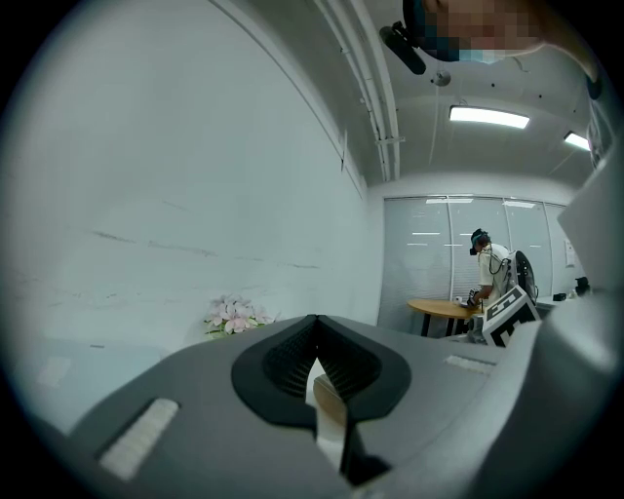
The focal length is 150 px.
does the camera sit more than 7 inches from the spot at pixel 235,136 Yes
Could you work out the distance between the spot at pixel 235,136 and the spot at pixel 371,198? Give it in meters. Approximately 2.286 meters
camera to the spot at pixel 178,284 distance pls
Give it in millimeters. Approximately 302 millimeters
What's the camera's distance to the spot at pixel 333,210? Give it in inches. Approximately 44.3 inches
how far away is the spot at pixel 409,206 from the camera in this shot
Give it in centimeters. Approximately 200.2 centimeters
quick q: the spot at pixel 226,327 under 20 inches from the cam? Yes
